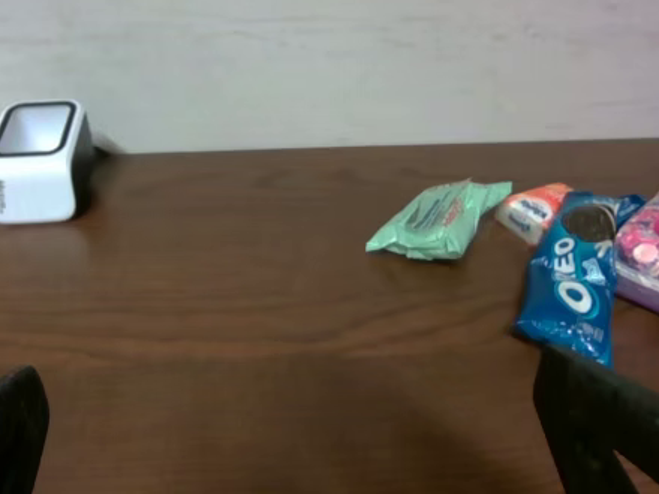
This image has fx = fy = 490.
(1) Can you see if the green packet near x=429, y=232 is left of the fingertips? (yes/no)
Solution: No
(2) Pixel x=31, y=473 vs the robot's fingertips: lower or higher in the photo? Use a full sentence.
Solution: Pixel x=31, y=473 is lower in the photo.
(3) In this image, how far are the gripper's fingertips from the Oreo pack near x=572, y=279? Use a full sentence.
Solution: Measured at the fingertips, my distance to the Oreo pack near x=572, y=279 is 33.0cm.
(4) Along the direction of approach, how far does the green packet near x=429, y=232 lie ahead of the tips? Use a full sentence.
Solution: The green packet near x=429, y=232 lies ahead of the gripper tips, along the gripper axis, by 28.9cm.
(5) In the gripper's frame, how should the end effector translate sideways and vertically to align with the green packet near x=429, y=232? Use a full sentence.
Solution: The sideways and vertical offset from the gripper's axis to the green packet near x=429, y=232 is 12.3cm right and 10.2cm down.
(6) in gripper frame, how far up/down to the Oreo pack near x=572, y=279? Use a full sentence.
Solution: In gripper coordinates, the vertical correction needed to align with the Oreo pack near x=572, y=279 is 11.0cm down.
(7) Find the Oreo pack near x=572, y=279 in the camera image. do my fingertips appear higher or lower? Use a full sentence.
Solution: In the camera image, the fingertips appear lower than the Oreo pack near x=572, y=279.
